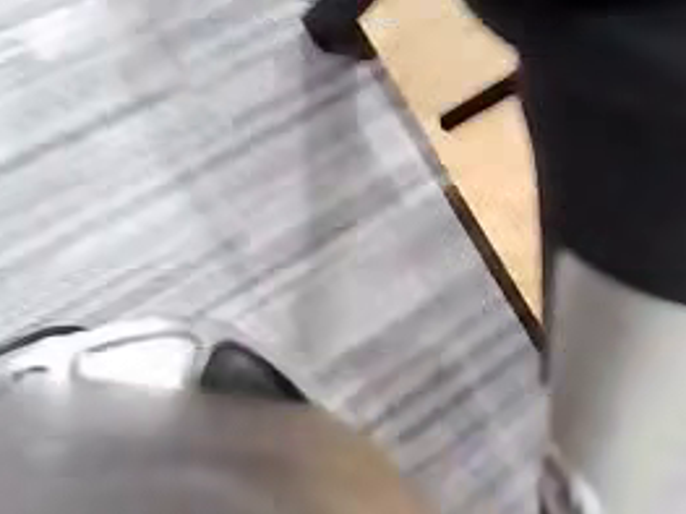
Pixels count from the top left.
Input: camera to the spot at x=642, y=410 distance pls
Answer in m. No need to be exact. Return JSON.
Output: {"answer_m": 0.08}
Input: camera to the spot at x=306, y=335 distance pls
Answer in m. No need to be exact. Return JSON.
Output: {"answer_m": 0.68}
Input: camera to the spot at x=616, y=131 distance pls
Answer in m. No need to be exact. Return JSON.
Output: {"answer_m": 0.06}
